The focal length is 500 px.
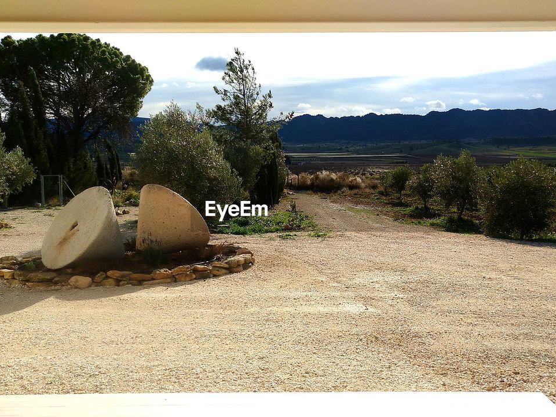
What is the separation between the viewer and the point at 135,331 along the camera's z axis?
5.37m

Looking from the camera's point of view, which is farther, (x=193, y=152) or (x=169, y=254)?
(x=193, y=152)

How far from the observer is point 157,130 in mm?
15316

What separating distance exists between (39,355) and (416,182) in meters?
22.0

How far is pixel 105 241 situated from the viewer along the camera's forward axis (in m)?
8.17

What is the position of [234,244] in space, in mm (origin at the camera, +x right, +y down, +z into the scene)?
(-908, 744, 10485)

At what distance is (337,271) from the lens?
816 cm

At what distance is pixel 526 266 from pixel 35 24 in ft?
27.0

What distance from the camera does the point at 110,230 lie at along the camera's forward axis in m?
8.29

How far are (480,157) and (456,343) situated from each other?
70921mm

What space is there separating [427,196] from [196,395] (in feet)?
75.2

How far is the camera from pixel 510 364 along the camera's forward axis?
4340 millimetres

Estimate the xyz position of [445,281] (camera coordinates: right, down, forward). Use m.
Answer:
(2.54, 1.10, 7.45)

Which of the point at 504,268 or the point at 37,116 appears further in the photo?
the point at 37,116

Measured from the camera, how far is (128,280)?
7576 mm

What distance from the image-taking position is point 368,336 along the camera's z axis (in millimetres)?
5106

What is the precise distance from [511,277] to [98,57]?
26.9 m

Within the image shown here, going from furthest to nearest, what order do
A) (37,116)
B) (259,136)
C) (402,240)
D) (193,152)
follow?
(37,116), (259,136), (193,152), (402,240)

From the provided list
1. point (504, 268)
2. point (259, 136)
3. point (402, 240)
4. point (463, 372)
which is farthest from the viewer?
point (259, 136)

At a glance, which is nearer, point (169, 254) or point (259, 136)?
point (169, 254)

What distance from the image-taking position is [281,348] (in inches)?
187

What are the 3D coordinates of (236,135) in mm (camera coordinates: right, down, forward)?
(-1662, -2960, 20275)

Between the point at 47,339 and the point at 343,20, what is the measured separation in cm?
423
